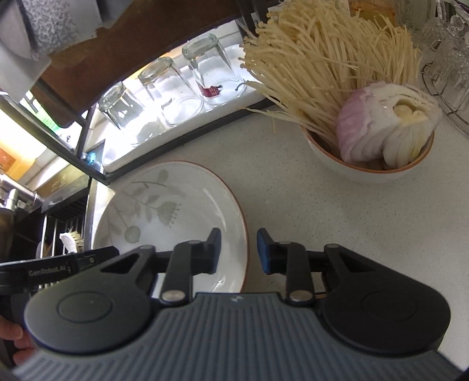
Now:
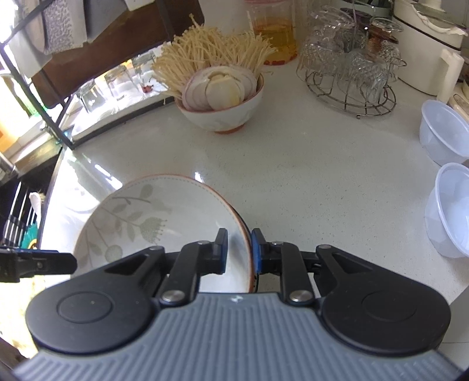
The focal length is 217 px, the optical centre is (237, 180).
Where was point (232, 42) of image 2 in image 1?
[367, 32]
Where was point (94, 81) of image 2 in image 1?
[122, 84]
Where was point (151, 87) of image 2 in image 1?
[219, 88]
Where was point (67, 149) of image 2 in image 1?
[100, 181]
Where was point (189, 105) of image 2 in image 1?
[349, 151]
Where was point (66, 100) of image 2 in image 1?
[85, 114]
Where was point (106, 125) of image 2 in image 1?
[153, 150]
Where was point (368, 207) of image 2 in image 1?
out of view
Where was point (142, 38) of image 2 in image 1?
[192, 16]
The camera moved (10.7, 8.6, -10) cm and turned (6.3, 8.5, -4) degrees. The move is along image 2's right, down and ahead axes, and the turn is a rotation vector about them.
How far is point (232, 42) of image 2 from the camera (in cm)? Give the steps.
Match in image 1: (367, 32)
Lens distortion: too large to triangulate
Depth by eye ~ 26.0 cm
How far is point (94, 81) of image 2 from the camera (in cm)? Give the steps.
Match in image 1: (122, 84)
Lens distortion: too large to triangulate
Depth by eye ~ 34.3 cm
